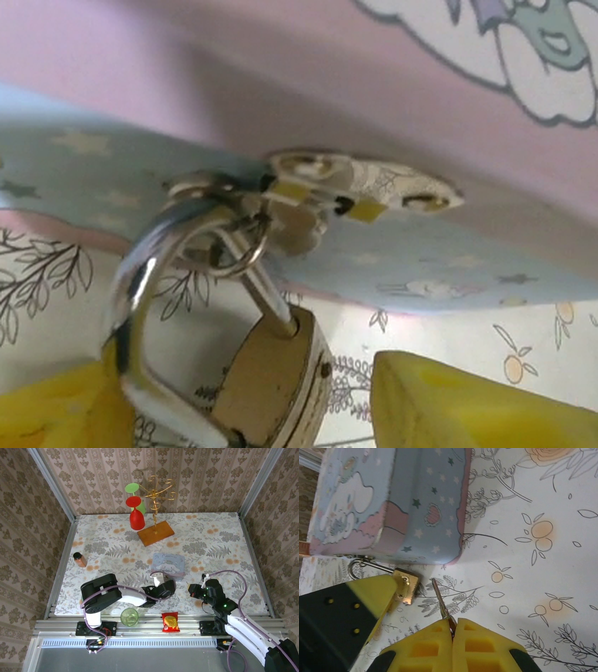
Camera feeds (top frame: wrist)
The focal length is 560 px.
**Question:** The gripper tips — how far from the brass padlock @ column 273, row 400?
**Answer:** 0.5 centimeters

